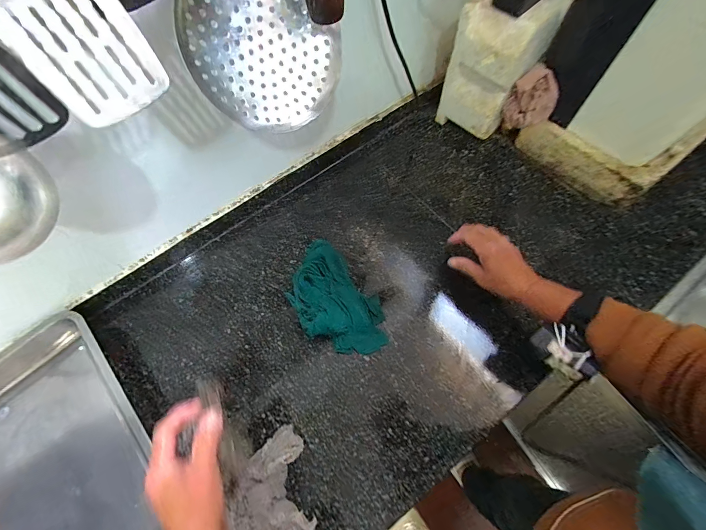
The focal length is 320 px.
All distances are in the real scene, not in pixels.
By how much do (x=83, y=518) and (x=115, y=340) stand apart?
229 millimetres

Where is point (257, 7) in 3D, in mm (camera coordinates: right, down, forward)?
(-89, -239, 298)

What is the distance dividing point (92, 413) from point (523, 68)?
0.834 metres

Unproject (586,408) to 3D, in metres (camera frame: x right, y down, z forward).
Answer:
(0.430, 0.264, 0.591)

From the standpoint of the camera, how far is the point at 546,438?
0.708m

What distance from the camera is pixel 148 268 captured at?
53.6cm

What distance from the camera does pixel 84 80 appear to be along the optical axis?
0.220 m

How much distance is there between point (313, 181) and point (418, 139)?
232mm

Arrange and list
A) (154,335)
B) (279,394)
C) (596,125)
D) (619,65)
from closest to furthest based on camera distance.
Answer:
1. (279,394)
2. (154,335)
3. (619,65)
4. (596,125)

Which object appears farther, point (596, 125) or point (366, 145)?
point (596, 125)

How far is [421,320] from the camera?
1.618 ft

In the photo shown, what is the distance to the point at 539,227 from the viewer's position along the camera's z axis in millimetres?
545

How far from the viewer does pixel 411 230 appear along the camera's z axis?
557 mm

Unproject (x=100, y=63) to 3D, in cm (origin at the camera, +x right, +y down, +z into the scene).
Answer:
(-17.3, -13.8, 22.0)

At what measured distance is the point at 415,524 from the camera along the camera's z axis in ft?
3.348

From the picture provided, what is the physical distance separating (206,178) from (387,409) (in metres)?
0.437

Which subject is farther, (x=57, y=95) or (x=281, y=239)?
(x=281, y=239)

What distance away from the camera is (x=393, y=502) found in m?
0.402

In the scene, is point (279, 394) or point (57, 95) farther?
point (279, 394)

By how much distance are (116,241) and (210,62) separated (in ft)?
1.092

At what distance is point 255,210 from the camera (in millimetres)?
594

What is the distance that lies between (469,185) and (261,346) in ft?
1.493

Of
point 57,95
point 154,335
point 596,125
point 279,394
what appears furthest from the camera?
point 596,125
